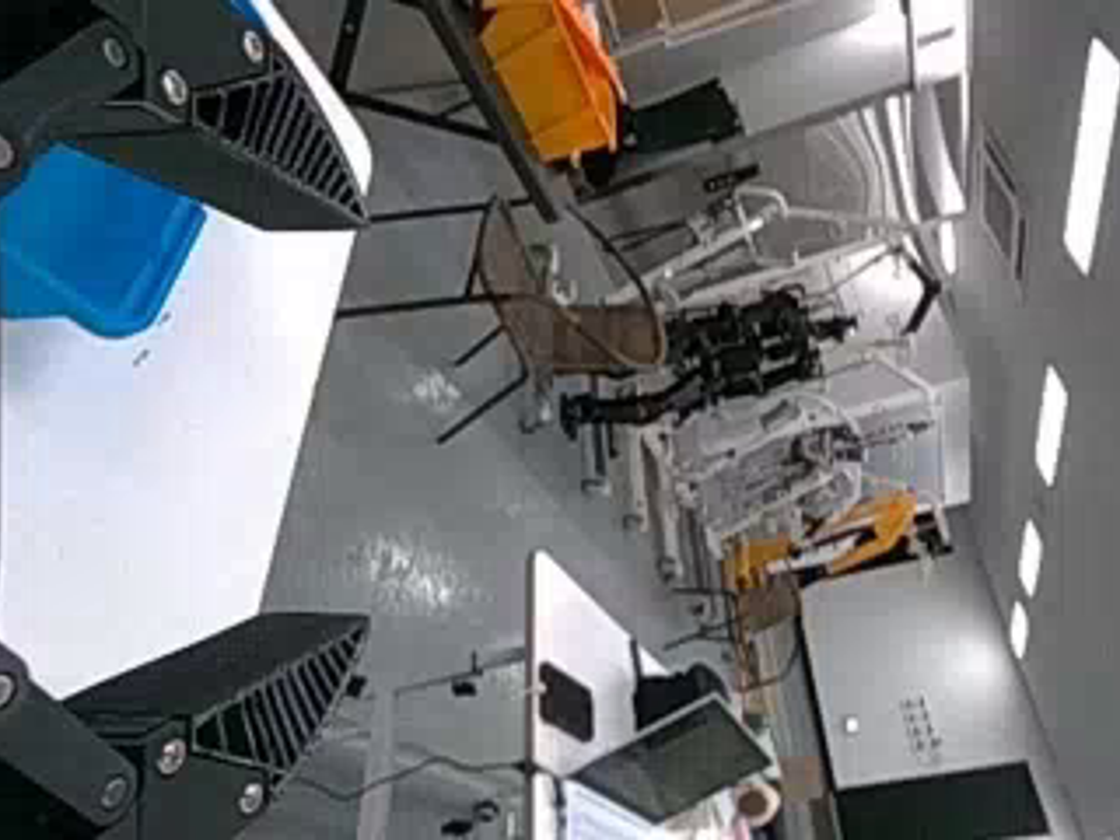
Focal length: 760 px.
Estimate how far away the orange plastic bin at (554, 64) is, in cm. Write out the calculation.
True span: about 18.5 cm
Edge pixels: (513, 95), (599, 49)
Apparent span = sqrt((599 - 513)^2 + (95 - 49)^2) = 98 px
Distance = focal length * true span / apparent span = 760 * 18.5 / 98 = 143.5 cm
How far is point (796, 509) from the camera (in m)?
5.033
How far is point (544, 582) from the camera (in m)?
1.131
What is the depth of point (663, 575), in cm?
451.6
